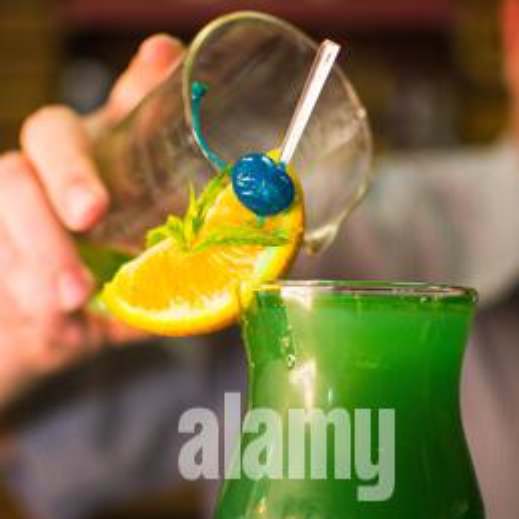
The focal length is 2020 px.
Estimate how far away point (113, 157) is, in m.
0.76
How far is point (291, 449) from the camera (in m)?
0.66
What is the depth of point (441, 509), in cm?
65.3
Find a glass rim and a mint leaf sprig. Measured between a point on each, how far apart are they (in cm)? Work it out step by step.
Glass rim: at (367, 289), depth ≈ 64.1 cm
Mint leaf sprig: at (219, 235), depth ≈ 63.4 cm
Gap across the image ≈ 5.0 cm
Depth gap = 64.1 - 63.4 = 0.7 cm
Straight-line distance = sqrt(gap across the image^2 + depth gap^2) = sqrt(5.0^2 + 0.7^2) = 5.0 cm
